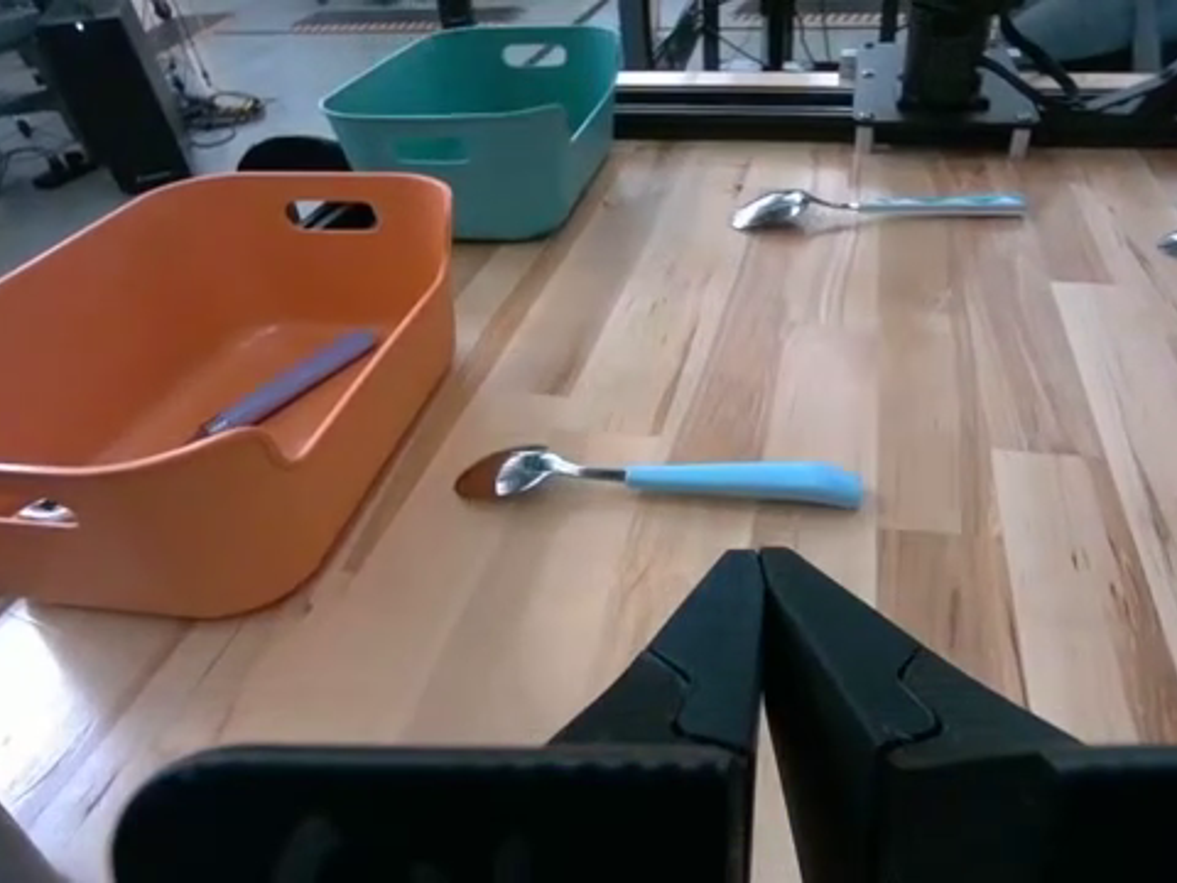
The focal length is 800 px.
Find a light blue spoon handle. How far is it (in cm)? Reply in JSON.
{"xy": [793, 481], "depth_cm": 28.9}
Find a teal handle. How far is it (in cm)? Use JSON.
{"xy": [984, 204], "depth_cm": 47.5}
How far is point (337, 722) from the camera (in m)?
0.23
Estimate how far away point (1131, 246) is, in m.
0.44
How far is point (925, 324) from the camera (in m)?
0.39
